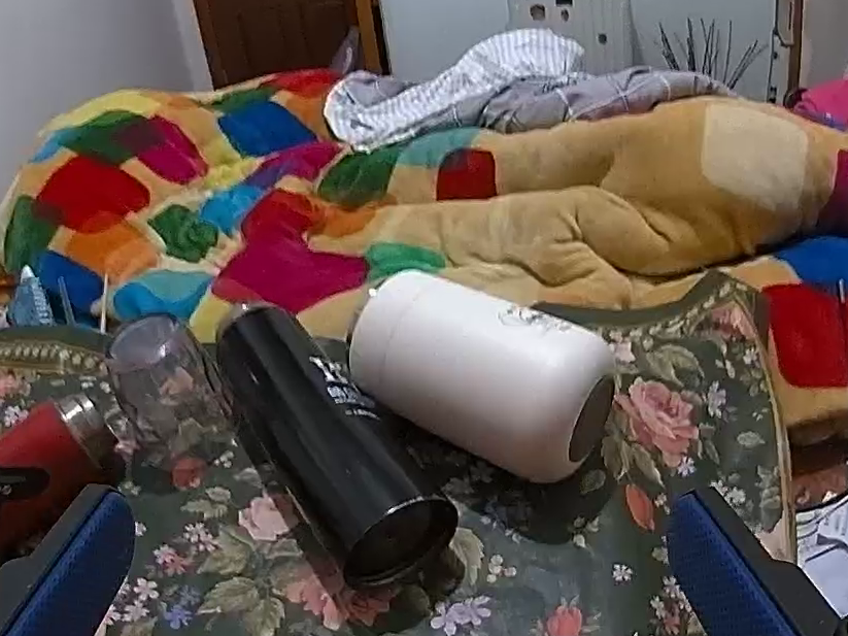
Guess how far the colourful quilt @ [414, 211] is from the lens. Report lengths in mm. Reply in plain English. The depth is 769 millimeters.
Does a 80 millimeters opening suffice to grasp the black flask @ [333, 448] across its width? yes
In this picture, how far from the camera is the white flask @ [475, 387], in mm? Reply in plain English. 310 millimeters, roughly.
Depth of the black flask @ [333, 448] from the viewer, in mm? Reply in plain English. Close to 301 millimeters.
